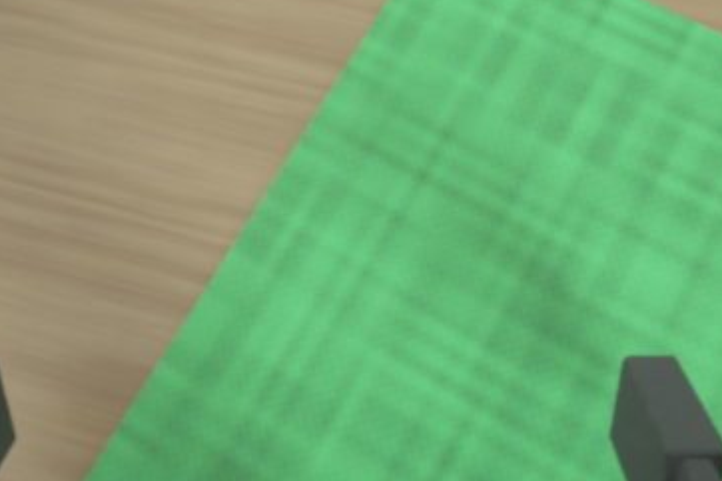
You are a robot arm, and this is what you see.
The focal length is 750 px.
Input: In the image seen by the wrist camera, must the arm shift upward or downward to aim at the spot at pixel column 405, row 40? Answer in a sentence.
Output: It has to go up to point at the spot at pixel column 405, row 40.
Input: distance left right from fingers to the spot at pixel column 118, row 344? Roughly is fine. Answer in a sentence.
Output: That's 0.04 m to the left.
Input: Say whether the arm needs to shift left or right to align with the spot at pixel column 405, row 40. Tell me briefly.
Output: Right, as far as I can tell.
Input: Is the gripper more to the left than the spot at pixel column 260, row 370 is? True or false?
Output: false
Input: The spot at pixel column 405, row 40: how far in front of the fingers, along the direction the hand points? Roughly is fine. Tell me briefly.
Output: 0.06 m or so.
